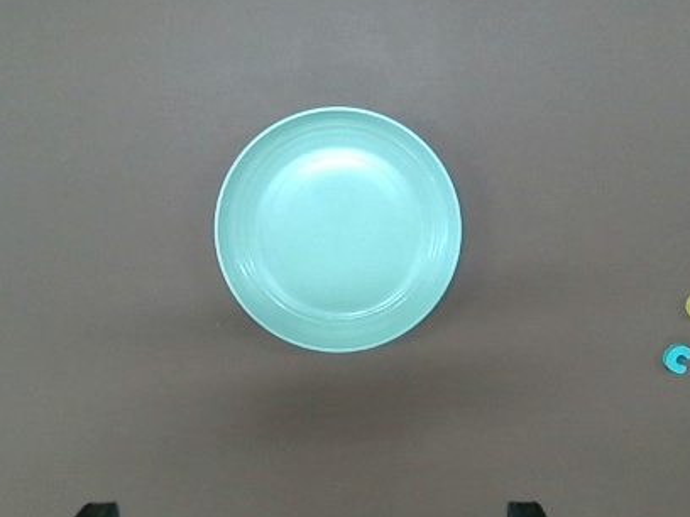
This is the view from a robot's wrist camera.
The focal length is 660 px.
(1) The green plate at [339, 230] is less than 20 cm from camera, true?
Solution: no
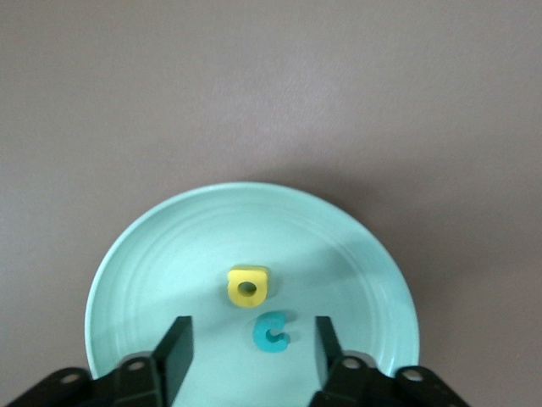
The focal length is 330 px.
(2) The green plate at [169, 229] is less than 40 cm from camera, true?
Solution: yes
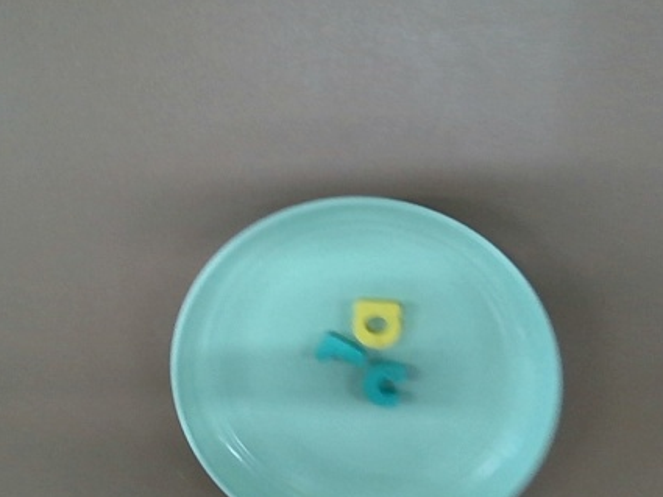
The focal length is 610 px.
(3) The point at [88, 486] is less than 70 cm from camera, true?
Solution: yes
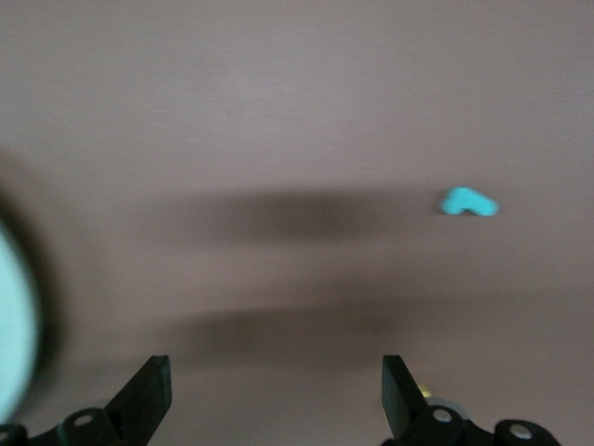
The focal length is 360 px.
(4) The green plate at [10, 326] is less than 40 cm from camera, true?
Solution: yes
